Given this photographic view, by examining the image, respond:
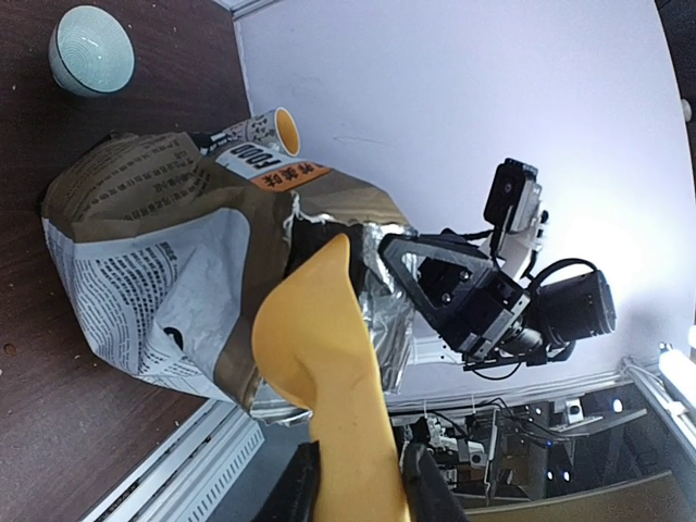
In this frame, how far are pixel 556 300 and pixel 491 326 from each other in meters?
0.084

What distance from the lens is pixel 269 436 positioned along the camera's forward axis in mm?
568

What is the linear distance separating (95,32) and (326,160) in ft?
1.739

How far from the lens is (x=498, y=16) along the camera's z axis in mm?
596

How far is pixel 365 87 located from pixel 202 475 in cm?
74.7

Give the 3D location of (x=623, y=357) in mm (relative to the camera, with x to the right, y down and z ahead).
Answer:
(628, 203, 694)

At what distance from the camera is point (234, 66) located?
2.138 ft

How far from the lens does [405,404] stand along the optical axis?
2.733 feet

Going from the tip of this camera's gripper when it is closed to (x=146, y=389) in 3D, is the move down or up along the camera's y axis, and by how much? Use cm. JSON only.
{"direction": "down", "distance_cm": 8.2}

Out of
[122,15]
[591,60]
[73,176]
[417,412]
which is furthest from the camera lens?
[417,412]

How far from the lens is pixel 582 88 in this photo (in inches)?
23.35

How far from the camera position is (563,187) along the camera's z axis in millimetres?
654

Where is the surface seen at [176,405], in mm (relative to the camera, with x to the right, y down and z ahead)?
(-224, 165, 394)

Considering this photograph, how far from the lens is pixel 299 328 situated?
0.129 metres

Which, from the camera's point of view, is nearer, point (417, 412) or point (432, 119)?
point (432, 119)

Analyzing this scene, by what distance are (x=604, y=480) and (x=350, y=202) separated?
15.024ft

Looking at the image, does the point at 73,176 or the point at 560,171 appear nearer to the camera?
the point at 73,176

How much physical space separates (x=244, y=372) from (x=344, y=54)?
72.2 cm

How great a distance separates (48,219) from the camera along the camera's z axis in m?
0.227

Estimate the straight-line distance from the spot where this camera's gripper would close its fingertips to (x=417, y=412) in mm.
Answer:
793

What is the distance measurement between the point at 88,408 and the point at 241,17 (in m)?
0.847

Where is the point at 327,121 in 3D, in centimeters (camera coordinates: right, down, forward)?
(-6.4, -31.8, 73.1)

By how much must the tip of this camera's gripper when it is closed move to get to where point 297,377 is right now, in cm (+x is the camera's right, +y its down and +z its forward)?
(-2.2, -1.6, 3.0)

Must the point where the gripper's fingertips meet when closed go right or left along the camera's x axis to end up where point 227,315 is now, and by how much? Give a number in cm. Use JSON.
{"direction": "left", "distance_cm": 7.1}

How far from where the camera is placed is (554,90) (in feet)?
2.004

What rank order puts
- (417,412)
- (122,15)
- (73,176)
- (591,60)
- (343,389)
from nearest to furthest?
1. (343,389)
2. (73,176)
3. (122,15)
4. (591,60)
5. (417,412)

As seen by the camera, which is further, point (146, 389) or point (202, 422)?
point (202, 422)
